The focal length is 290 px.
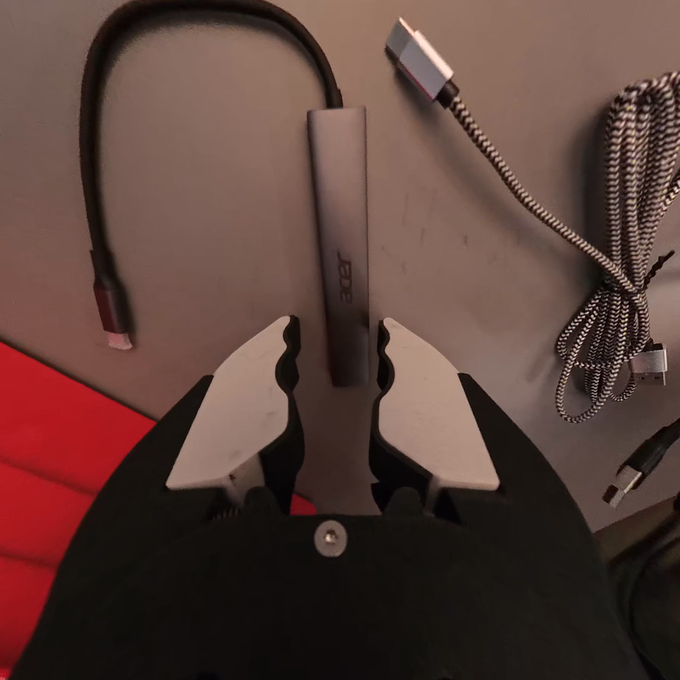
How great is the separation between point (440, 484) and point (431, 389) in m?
0.03

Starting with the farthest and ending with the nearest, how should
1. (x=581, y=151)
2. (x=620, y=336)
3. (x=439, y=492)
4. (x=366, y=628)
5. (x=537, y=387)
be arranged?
1. (x=537, y=387)
2. (x=620, y=336)
3. (x=581, y=151)
4. (x=439, y=492)
5. (x=366, y=628)

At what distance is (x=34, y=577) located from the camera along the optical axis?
0.09 m

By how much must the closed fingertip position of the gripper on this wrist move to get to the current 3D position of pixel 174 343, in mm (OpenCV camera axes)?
(-84, 11, 1)

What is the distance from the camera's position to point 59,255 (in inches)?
4.76

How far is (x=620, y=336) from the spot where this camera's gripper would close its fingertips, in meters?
0.14

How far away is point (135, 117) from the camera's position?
0.334ft

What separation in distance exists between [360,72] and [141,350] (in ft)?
0.50

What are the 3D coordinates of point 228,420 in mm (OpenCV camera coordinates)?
(-30, 22, 77)

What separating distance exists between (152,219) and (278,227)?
5.1 centimetres

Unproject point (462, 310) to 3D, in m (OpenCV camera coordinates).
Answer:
(0.064, -0.015, 0.150)

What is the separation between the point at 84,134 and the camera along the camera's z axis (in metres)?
0.10

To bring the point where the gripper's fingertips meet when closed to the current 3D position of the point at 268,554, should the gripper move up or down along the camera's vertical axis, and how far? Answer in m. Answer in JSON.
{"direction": "down", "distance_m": 0.045}

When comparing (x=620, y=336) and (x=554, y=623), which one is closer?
(x=554, y=623)

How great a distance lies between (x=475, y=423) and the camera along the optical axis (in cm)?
7.6

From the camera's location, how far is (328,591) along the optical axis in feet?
0.14

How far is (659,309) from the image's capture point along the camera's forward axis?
15.9 cm

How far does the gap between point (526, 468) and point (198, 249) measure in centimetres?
13.9

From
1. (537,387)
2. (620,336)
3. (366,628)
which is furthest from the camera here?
(537,387)

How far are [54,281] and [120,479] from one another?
4.52 inches

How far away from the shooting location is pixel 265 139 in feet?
0.35

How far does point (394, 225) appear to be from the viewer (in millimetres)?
127

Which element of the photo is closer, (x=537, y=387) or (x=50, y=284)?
(x=50, y=284)

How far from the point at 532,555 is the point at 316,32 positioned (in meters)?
0.15

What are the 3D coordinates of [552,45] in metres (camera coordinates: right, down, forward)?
(0.076, -0.105, 0.102)

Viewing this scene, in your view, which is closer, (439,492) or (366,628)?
(366,628)

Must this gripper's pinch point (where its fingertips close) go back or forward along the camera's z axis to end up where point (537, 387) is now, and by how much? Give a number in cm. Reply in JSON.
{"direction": "forward", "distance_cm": 3.6}
